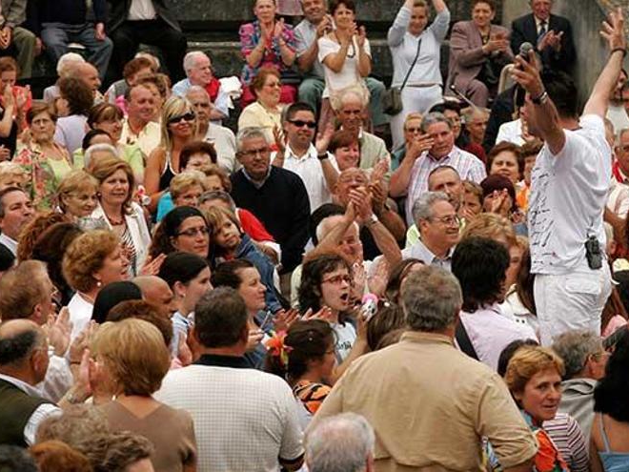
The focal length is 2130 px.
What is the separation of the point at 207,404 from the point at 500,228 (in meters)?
4.24

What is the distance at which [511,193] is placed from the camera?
1541 cm

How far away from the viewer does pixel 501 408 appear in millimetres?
8555

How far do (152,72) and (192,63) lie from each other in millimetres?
677

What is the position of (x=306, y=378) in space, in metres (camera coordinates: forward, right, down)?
(10.05, -0.04, 0.67)

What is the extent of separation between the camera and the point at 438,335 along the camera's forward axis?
8734 millimetres

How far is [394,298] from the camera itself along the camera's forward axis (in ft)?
38.2

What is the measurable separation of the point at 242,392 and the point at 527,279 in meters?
3.87

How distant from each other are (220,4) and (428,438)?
44.7 ft

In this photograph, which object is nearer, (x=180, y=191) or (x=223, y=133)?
(x=180, y=191)

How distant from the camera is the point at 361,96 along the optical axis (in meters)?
17.8

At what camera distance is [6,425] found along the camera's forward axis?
28.8 ft

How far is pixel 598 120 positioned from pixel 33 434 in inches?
168

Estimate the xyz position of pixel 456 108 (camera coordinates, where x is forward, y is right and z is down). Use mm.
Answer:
(18437, 1234, -1106)

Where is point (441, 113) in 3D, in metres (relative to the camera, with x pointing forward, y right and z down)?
(17.44, 1.04, -1.00)

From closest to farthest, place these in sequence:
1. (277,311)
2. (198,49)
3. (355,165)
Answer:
(277,311)
(355,165)
(198,49)

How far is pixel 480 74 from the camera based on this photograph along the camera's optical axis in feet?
68.5

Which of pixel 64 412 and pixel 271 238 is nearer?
pixel 64 412

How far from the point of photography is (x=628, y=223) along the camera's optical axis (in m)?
14.6

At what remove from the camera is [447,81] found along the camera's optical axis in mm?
20953

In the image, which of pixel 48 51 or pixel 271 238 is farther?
pixel 48 51

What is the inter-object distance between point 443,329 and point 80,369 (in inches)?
66.6

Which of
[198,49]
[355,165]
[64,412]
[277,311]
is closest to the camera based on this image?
[64,412]
